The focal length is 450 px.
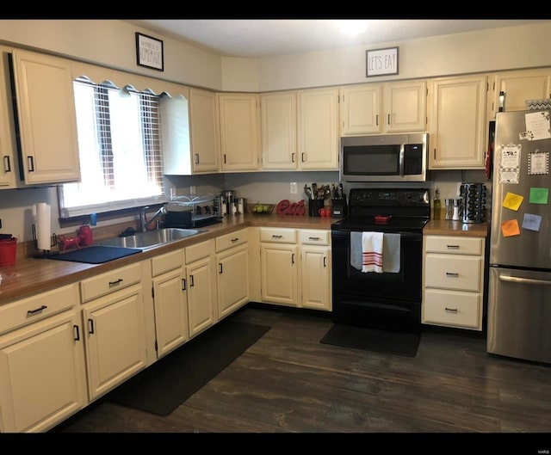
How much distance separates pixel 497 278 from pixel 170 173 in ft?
9.01

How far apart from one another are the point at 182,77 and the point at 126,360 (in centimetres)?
223

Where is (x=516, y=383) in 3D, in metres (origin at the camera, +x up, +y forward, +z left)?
(-0.98, 2.79, -1.51)

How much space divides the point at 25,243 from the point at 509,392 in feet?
10.1

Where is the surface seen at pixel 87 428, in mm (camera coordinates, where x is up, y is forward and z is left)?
(-1077, 2387, 1006)

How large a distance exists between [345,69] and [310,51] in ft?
1.19

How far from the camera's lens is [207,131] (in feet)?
13.3

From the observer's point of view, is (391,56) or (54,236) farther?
(391,56)

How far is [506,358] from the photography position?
3117 mm

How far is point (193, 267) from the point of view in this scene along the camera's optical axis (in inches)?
130

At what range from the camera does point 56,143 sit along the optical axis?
8.49ft

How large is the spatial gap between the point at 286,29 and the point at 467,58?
144 cm

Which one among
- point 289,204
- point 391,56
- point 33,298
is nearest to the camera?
point 33,298

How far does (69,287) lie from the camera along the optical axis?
2289 millimetres

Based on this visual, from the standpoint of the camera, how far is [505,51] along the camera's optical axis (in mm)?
3377

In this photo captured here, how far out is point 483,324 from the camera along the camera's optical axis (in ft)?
11.1

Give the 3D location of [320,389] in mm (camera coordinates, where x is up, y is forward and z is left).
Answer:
(-1002, 2764, -280)

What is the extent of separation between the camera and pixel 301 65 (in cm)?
402

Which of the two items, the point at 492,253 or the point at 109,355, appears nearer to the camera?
the point at 109,355

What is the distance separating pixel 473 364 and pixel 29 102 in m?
3.20

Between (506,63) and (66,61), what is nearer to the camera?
(66,61)

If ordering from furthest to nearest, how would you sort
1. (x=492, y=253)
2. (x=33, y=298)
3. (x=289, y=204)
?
(x=289, y=204), (x=492, y=253), (x=33, y=298)

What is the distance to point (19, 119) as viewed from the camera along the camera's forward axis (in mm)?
2373
